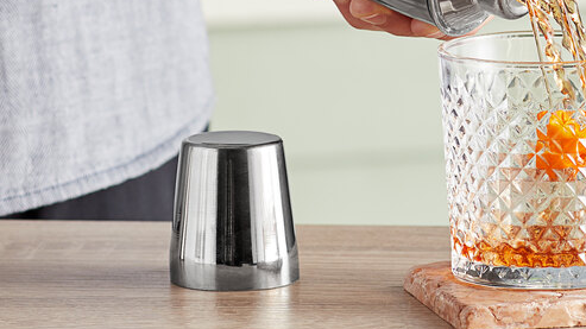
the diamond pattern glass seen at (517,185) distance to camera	774 mm
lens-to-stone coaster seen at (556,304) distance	746 mm
